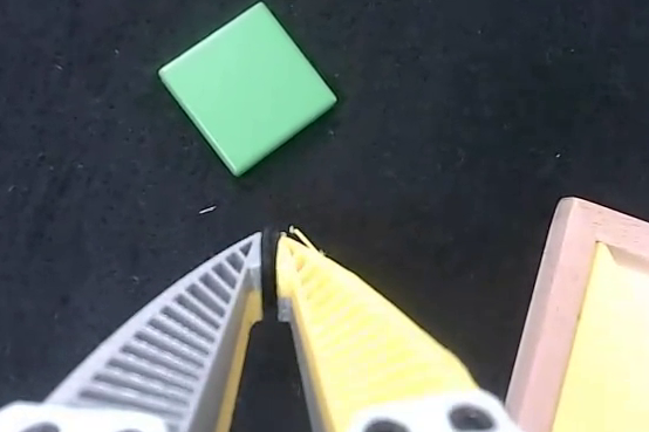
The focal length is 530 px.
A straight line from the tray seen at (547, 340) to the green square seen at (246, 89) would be 10.8 cm long.
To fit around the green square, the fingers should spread 3.5 cm.
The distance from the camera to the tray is 14.8 cm.
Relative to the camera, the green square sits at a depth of 14.4 cm.
